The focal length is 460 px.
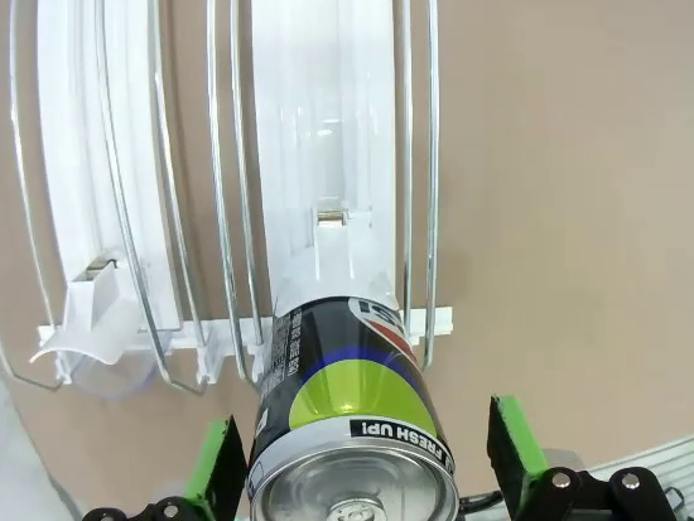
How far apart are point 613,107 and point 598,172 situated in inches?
1.51

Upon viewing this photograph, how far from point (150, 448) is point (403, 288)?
0.205 metres

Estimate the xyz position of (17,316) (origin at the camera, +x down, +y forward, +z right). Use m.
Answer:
(0.033, 0.237, -0.210)

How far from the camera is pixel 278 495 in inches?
3.75

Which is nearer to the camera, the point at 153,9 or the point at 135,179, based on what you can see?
the point at 153,9

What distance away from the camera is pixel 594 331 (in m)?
0.266

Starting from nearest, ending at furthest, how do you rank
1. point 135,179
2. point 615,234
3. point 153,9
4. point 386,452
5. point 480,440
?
point 386,452 → point 153,9 → point 135,179 → point 615,234 → point 480,440

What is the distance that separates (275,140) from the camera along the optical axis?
0.206 metres

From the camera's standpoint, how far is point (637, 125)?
8.70 inches

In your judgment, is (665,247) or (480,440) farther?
(480,440)

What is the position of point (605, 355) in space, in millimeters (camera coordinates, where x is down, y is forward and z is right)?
(63, 273, 175)

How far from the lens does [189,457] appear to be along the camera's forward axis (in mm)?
284

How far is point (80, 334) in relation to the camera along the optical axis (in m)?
0.173

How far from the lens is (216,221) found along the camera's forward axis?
0.222 m

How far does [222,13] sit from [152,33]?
0.116 feet

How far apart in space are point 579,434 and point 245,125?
0.308 metres

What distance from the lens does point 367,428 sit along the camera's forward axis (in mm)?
95
